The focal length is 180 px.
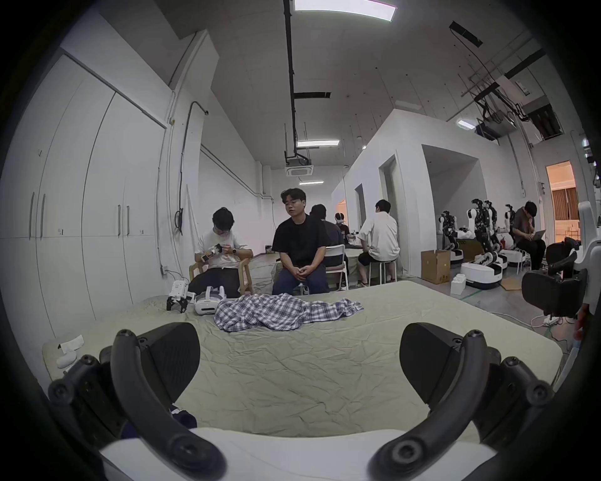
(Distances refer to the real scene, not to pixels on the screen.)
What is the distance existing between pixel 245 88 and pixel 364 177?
14.497 ft

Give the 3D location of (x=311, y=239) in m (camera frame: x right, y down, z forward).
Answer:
(0.099, -0.013, 1.561)

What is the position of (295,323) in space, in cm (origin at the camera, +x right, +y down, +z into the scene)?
(-2.2, 35.7, 71.5)

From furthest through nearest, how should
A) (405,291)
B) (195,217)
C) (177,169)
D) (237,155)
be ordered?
(237,155)
(195,217)
(177,169)
(405,291)

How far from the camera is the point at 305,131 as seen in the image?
6.614 metres

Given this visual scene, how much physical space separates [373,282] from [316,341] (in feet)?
6.987

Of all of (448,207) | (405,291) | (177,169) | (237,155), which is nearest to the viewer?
(405,291)

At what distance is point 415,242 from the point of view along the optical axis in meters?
2.641

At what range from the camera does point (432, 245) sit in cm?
248.6

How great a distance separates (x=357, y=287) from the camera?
2606 millimetres

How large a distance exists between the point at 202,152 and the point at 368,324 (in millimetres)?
4760

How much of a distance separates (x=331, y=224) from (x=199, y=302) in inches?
66.65

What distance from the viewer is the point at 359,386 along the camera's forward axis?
0.331 m

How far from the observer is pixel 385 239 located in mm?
2081

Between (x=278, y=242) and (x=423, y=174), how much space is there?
8.934ft

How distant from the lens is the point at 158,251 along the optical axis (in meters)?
1.553

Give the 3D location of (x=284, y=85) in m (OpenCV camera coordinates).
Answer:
(-0.467, -4.547, 3.880)

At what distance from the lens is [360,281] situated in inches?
104.49

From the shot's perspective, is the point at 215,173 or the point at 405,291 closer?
the point at 405,291

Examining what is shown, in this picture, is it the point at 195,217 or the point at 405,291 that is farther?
the point at 195,217

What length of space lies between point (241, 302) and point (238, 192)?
627.9 centimetres

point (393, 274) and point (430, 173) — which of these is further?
point (430, 173)

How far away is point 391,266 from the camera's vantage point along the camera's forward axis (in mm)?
2288
